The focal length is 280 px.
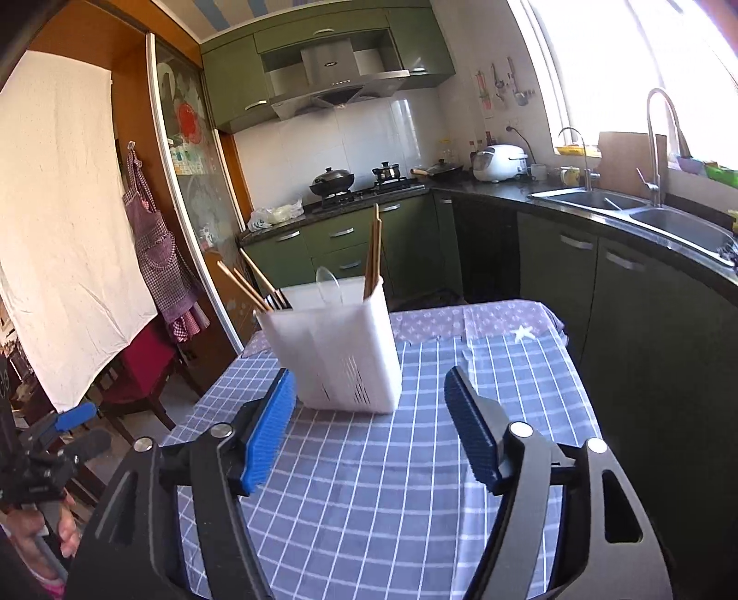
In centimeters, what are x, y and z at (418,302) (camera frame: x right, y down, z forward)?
(36.2, -1.7, 199.2)

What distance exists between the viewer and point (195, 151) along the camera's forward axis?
4.058 feet

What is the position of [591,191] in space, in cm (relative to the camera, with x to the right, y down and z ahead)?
(92.7, -46.8, 82.8)

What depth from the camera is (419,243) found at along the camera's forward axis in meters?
1.853

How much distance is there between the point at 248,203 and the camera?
79.49 inches

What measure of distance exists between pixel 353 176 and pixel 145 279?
1.442 metres

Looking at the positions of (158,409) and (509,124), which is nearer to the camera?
(158,409)

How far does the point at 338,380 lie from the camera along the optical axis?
12.52 inches

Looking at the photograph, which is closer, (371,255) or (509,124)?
(371,255)

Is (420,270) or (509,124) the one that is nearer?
(509,124)

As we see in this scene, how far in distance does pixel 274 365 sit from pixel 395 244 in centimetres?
148.5

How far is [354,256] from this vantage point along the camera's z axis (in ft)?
6.025

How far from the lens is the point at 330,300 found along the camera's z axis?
1.071 feet

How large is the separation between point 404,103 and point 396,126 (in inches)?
9.08

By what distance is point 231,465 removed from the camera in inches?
2.51

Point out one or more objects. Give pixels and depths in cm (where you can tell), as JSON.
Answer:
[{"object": "chopsticks", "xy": [371, 252]}, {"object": "white utensil holder", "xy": [343, 355], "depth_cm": 29.5}, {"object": "checkered tablecloth", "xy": [369, 484], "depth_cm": 24.8}]

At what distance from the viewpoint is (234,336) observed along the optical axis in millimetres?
1308

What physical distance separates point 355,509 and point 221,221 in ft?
5.579
